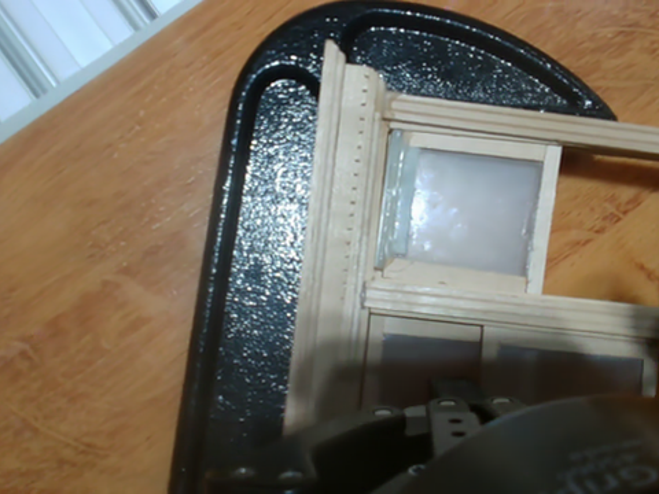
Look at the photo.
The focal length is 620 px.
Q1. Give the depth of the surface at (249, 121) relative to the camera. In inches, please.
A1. around 8.8 inches

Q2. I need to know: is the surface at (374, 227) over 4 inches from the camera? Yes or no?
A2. yes

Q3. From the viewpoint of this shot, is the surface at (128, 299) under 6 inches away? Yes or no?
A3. no

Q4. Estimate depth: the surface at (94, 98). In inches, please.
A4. around 9.3 inches

